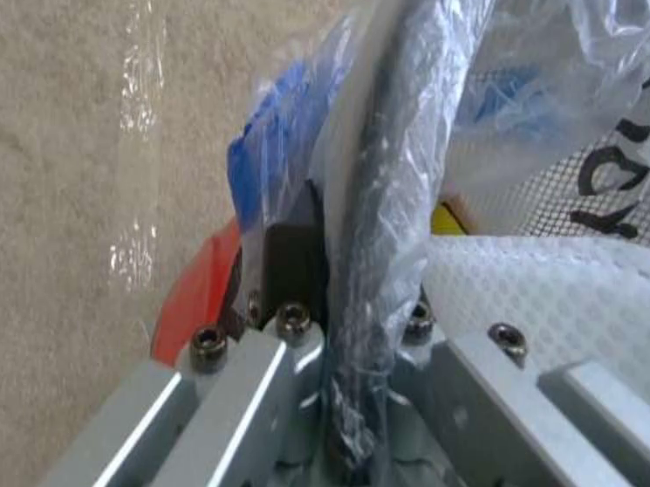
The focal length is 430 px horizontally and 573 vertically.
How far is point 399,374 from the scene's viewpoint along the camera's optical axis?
0.10m

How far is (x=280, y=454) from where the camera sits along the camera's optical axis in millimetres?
94

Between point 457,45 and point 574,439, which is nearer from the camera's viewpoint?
point 574,439

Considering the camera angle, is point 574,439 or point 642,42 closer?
point 574,439

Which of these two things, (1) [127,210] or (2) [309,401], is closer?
(2) [309,401]

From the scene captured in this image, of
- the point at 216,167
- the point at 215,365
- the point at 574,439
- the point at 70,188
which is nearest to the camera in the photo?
the point at 574,439

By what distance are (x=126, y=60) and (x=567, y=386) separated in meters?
0.44

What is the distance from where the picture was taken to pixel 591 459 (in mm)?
67

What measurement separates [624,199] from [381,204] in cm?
13.7

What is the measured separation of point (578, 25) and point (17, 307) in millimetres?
389

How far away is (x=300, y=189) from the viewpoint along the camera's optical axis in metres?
0.13

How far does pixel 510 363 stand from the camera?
0.08m

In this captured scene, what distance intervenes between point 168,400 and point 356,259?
0.146 ft

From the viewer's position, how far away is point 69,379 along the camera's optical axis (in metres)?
0.34

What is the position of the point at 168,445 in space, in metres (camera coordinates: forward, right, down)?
(0.079, -0.029, 0.028)

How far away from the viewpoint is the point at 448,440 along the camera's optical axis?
91 mm

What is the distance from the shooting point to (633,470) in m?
0.07

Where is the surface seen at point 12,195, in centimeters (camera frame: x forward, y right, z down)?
(33.0, -26.0, -3.0)

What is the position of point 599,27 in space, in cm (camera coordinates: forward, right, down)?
(12.1, 7.5, -4.5)

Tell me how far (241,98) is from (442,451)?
1.525 feet

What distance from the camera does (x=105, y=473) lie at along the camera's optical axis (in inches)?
2.53

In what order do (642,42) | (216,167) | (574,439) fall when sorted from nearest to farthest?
(574,439) → (642,42) → (216,167)

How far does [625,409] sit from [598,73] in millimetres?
85
